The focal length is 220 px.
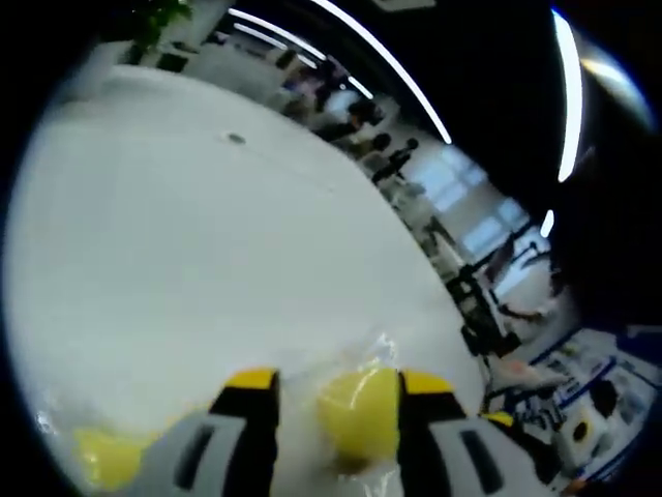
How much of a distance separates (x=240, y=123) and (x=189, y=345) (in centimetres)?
47.3

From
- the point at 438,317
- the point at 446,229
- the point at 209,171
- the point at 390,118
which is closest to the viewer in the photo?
the point at 209,171

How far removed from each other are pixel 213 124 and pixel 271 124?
0.914 feet

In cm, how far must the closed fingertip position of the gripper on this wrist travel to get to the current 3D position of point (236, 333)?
6.9

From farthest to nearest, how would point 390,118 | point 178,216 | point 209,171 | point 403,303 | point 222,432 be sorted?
1. point 390,118
2. point 403,303
3. point 209,171
4. point 178,216
5. point 222,432

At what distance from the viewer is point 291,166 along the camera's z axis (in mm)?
388

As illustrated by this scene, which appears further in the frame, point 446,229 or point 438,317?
point 446,229

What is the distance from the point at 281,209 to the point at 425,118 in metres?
5.76

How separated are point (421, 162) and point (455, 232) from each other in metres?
1.95

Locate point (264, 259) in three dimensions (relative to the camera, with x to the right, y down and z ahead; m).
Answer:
(-0.071, -0.009, 0.194)

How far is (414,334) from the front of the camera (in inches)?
12.10

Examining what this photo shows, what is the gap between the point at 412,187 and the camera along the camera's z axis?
2812 mm

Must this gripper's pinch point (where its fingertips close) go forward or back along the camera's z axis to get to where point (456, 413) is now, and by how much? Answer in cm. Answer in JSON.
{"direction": "back", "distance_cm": 6.9}

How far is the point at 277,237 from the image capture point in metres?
0.23

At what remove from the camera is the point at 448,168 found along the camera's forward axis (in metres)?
4.16

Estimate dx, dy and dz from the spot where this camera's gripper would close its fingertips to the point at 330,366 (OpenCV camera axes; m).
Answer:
(-0.006, 0.031, 0.046)

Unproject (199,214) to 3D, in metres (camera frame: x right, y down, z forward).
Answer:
(-0.130, -0.050, 0.164)

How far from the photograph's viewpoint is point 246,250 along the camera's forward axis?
0.605ft

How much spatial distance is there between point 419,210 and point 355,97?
3.20 m

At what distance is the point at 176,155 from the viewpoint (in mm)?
177

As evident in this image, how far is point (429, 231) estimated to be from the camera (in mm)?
4187

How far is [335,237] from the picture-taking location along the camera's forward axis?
324mm

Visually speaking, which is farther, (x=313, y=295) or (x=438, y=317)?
(x=438, y=317)

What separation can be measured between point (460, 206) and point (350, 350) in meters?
4.78

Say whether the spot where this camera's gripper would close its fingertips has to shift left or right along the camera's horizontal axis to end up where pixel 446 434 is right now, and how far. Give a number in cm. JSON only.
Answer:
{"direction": "right", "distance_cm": 3.4}

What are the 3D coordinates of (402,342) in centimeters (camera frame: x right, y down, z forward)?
(8.4, 9.9, 27.3)

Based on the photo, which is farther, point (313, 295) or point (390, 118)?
point (390, 118)
